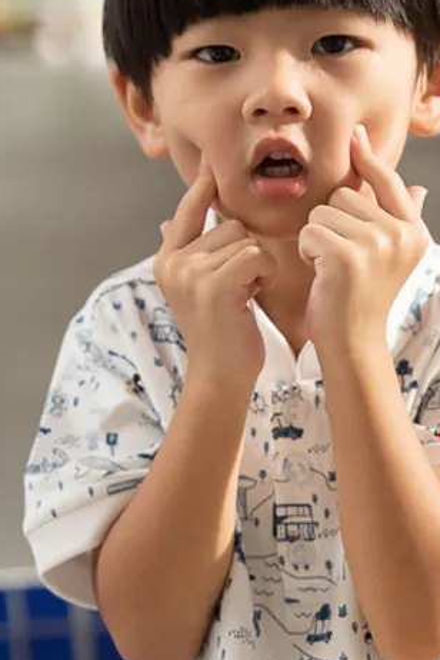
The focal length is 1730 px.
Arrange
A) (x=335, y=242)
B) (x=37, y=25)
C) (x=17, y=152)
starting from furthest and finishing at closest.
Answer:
(x=37, y=25)
(x=17, y=152)
(x=335, y=242)

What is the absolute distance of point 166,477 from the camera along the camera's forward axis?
3.20ft

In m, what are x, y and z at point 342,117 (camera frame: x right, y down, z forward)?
(0.07, -0.12, 0.98)

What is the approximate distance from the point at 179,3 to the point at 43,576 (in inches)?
14.3

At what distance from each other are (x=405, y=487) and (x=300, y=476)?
0.51 feet

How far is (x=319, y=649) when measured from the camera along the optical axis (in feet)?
3.50

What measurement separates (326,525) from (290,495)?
0.03 meters

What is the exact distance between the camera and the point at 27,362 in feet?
17.0

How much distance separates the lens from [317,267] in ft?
3.10

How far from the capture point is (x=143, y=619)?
102 centimetres

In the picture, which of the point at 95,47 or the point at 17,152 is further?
the point at 95,47

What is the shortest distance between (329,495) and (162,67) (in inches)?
11.1

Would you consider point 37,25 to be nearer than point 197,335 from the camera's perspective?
No

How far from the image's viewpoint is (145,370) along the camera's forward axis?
1.10 m

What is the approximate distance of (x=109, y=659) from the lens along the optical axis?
160 cm

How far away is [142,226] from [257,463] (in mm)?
6661

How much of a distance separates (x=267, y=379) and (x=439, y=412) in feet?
0.36

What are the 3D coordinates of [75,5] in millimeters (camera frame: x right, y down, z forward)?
(-1384, -3096, 16462)

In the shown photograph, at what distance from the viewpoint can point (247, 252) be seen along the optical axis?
953 millimetres

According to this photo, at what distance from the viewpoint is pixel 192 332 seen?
3.18 feet

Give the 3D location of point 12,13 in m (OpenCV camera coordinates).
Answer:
(-1.96, -2.98, 16.29)

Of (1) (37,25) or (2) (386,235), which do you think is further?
(1) (37,25)

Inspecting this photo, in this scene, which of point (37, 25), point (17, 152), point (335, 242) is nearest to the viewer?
point (335, 242)
